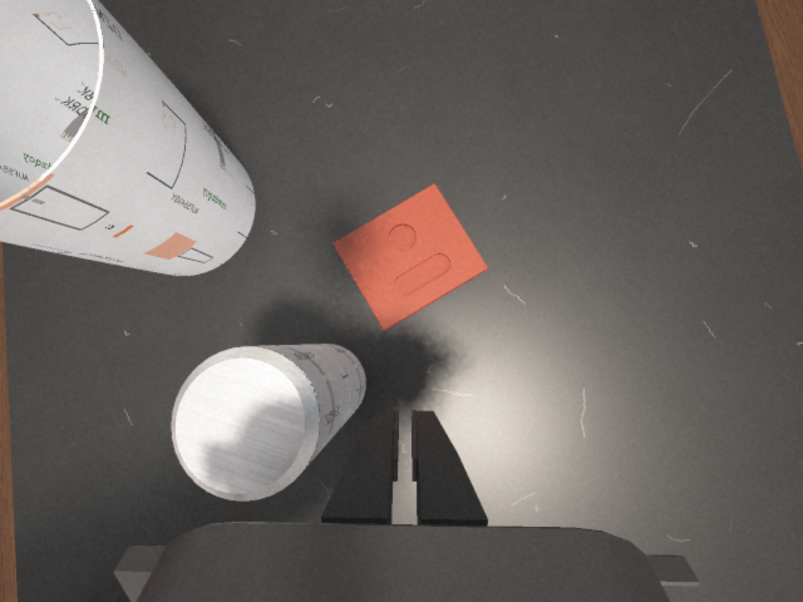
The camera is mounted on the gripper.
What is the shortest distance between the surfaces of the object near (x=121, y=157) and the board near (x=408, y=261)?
6.3 cm
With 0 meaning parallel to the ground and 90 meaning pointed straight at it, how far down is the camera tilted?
84°
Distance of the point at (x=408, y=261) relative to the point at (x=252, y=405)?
15.2 cm
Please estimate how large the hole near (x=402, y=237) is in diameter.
1.9 cm
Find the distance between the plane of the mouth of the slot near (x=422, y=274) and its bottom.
0.3 cm
